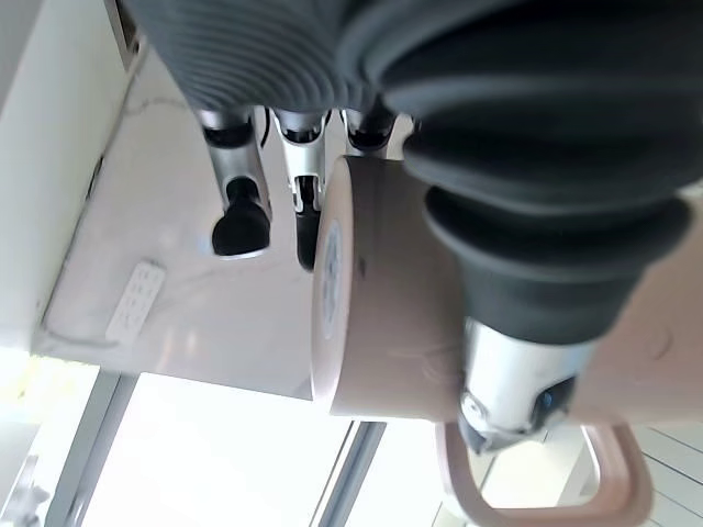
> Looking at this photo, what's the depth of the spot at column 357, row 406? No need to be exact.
about 9 centimeters
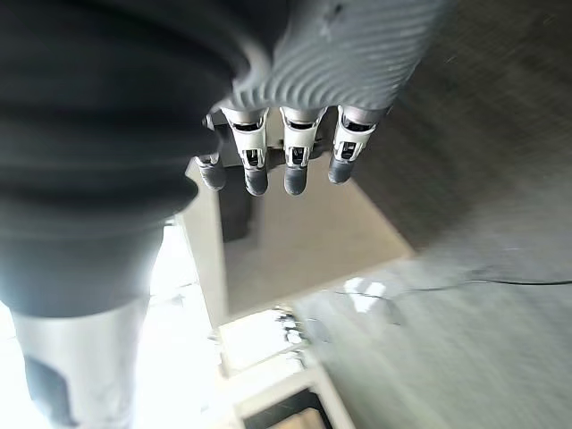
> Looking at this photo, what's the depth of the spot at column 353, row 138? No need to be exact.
about 14 centimeters
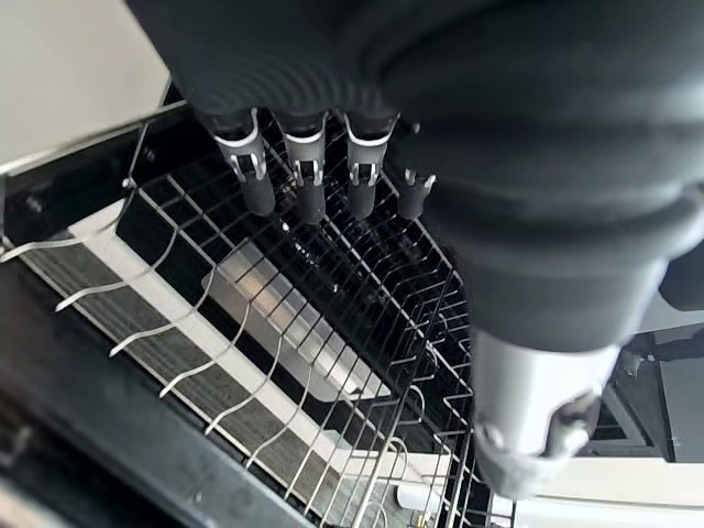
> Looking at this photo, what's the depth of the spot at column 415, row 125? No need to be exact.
about 6 centimeters
